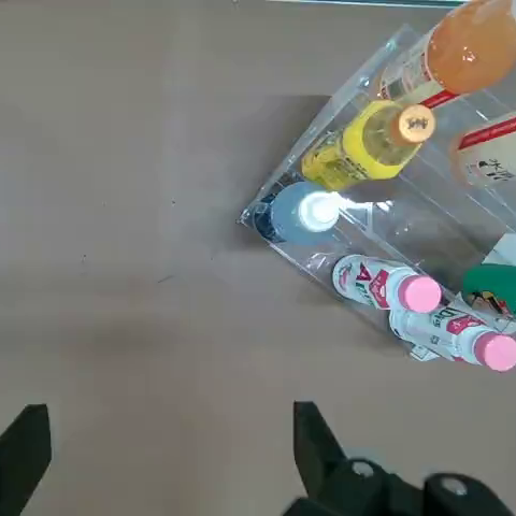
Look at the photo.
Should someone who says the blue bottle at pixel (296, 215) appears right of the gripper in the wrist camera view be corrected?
no

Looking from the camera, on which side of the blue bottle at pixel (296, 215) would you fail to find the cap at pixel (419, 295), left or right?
left

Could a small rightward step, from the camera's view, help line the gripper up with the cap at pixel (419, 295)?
yes

